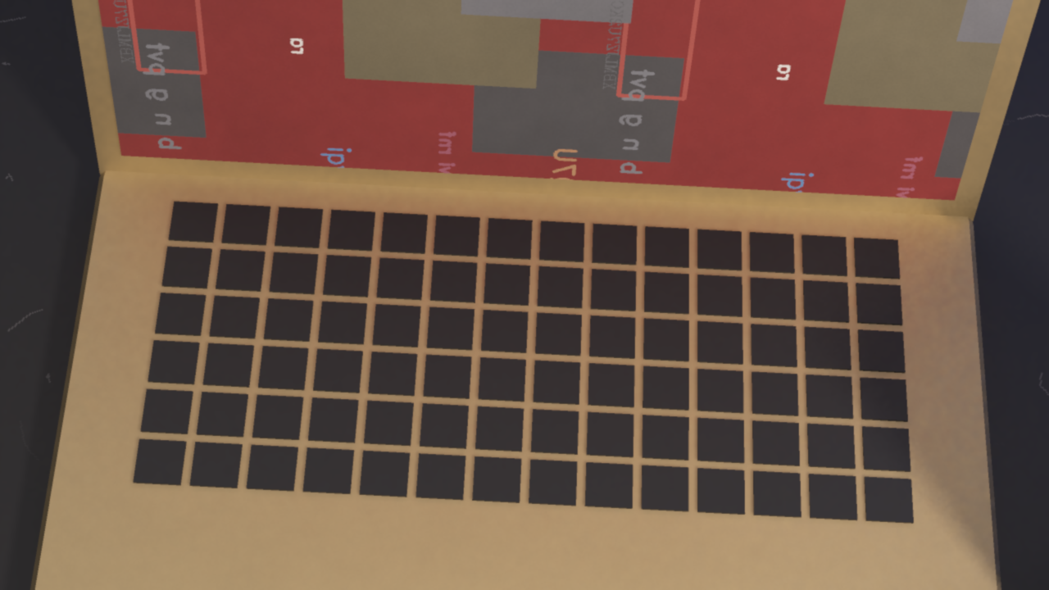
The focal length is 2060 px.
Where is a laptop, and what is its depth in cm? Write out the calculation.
Position in the image: (533, 297)
Edges: (79, 295), (978, 295)
Apparent size = 978 − 79 = 899 px
Actual size ≈ 32.0 cm
Distance from the camera = focal length × actual size ÷ apparent size = 2060 × 32.0 ÷ 899 = 73.3 cm
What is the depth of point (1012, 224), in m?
0.769
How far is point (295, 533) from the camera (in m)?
0.686
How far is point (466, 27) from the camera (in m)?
0.694
